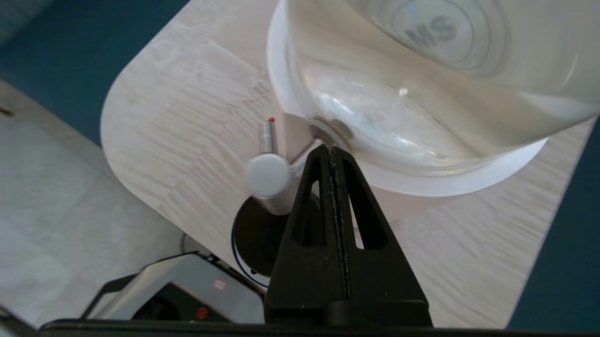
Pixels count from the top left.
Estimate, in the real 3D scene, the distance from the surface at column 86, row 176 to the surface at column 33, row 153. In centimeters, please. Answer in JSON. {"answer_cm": 27.6}
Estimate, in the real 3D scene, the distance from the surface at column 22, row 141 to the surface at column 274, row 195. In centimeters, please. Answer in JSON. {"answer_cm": 171.5}
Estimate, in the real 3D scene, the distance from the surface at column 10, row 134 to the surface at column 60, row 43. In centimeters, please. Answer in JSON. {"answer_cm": 86.3}
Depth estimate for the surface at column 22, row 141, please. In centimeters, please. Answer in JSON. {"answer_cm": 133.0}
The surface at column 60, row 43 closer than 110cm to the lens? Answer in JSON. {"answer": true}
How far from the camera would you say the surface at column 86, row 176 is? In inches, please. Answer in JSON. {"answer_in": 50.7}
